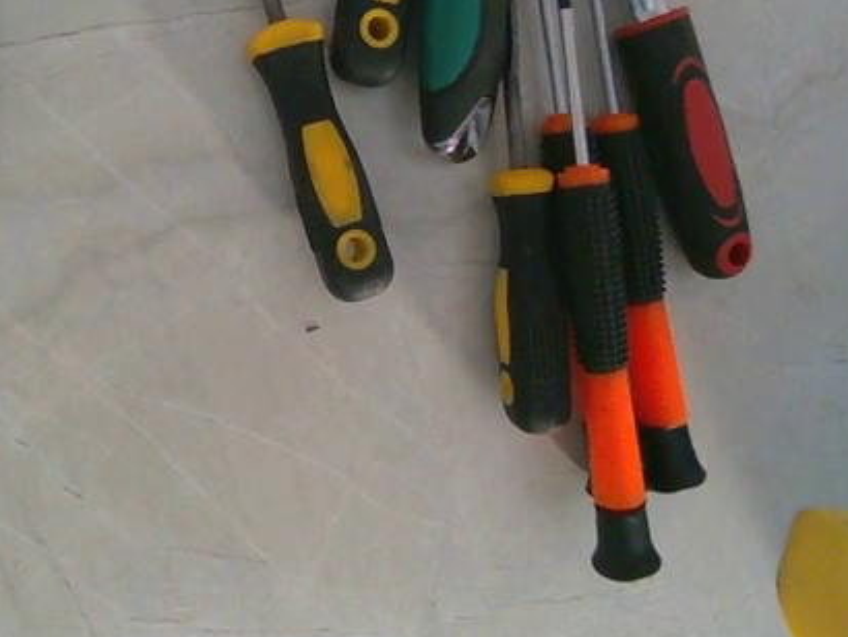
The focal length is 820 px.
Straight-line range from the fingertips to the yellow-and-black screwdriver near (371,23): 0.12 metres.
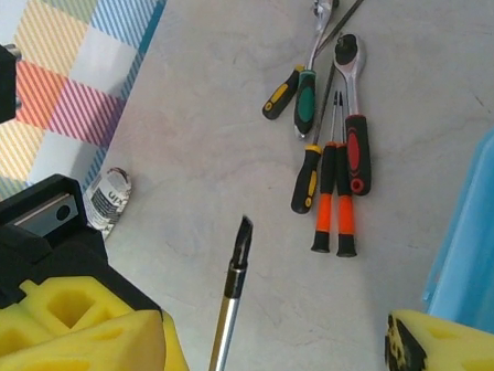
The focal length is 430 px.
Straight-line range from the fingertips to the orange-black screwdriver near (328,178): 0.28 metres.
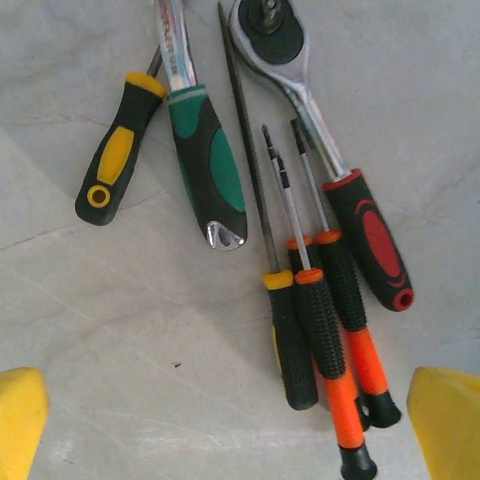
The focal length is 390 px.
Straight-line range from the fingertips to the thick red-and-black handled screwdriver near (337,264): 0.09 metres.
